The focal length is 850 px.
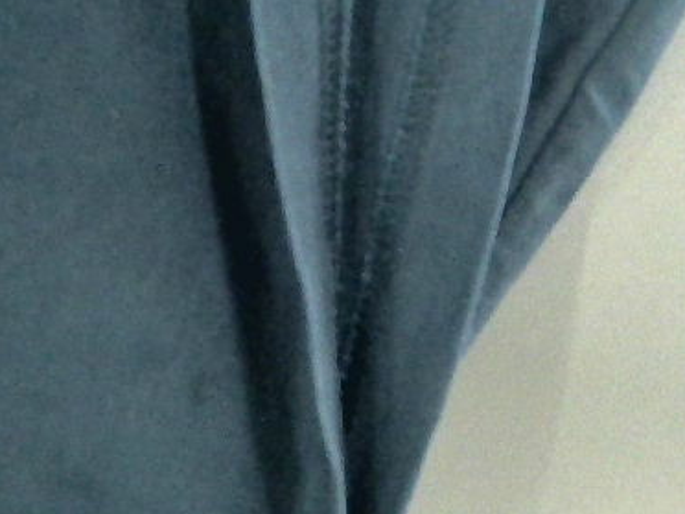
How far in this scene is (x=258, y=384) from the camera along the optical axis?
0.17 m

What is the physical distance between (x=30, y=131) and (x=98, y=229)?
2.2cm

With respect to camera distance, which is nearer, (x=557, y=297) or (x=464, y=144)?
(x=464, y=144)

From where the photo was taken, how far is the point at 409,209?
0.16 metres

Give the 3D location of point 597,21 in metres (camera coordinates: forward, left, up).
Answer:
(0.174, -0.051, 0.047)

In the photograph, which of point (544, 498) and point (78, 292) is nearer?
point (78, 292)

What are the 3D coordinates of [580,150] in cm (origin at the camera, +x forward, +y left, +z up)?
(17.6, -4.8, 2.2)

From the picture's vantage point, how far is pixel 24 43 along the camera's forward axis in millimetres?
153

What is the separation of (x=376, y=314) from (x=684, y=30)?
94 mm

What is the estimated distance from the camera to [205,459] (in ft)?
0.53

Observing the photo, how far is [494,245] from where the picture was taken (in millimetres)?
172

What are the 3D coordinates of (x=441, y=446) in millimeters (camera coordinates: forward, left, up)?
(185, -21, -40)

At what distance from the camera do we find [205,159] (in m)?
0.16

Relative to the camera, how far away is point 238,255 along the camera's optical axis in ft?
0.54

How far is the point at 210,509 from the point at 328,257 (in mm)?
53

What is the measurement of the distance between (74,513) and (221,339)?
0.04 metres

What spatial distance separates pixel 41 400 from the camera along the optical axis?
0.16 m

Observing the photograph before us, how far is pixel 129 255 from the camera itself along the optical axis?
0.522 feet

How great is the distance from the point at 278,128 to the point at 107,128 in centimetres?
3.2

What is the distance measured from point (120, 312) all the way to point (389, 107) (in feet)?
0.21

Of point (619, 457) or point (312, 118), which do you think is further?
point (619, 457)
